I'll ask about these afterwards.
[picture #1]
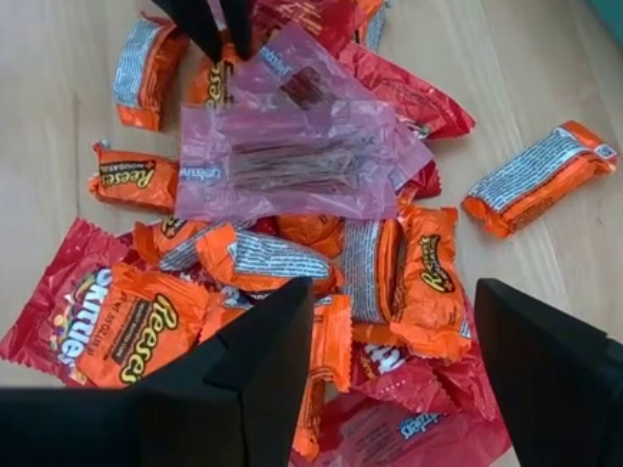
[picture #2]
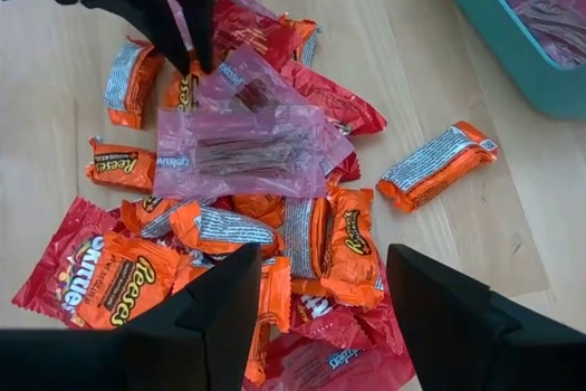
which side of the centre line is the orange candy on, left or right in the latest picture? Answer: right
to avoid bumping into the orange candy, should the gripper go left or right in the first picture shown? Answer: left
